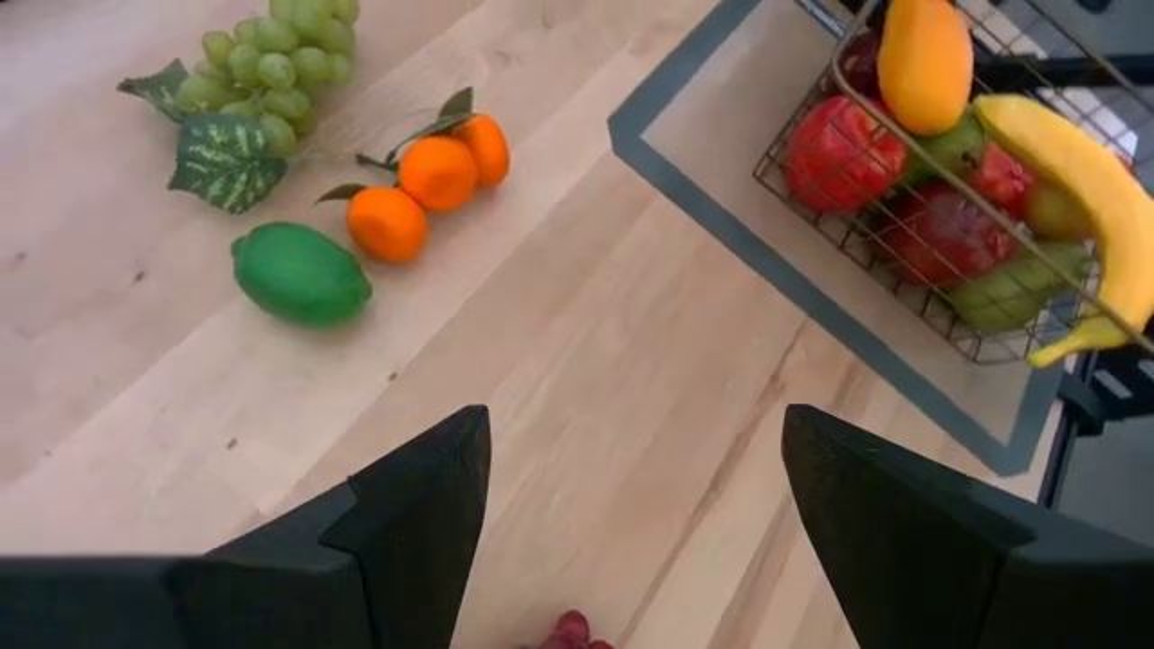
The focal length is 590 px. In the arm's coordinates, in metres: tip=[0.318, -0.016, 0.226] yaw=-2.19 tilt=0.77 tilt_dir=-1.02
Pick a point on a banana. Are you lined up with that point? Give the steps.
Banana: at (1035, 134)
Where the gripper would land if lowered vertically: (452, 501)
Gap right in the image: about 0.341 m
Gap up in the image: about 0.230 m
Image right, in the arm's axes = (cos(yaw), sin(yaw)) = (cos(-2.19), sin(-2.19)) = (-0.580, -0.814)
Image up, in the arm's axes = (-sin(yaw), cos(yaw)) = (0.814, -0.580)
Move = gap right * image right + gap up * image up = 0.341 * (-0.580, -0.814) + 0.230 * (0.814, -0.580) = (-0.011, -0.411) m
New position = tip + move = (0.318, -0.016) + (-0.011, -0.411) = (0.307, -0.427) m
Distance to move = sqrt((-0.011)^2 + (-0.411)^2) = 0.411 m
Lined up (within 0.02 m)? 0.411 >= 0.02, so no
